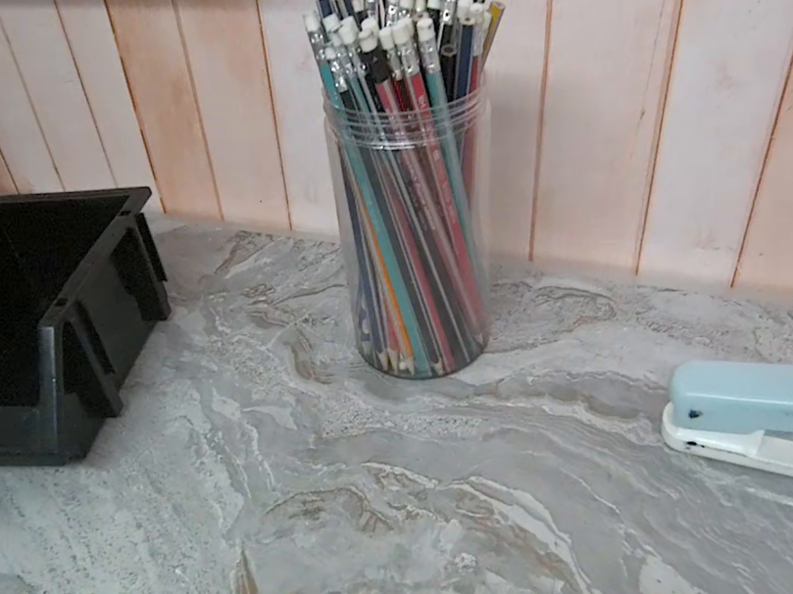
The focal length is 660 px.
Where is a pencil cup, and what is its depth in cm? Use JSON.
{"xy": [407, 157], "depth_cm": 31.4}
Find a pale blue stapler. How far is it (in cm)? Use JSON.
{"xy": [746, 410], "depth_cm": 30.6}
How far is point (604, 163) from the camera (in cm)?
45.1
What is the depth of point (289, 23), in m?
0.477
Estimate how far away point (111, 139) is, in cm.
60.0
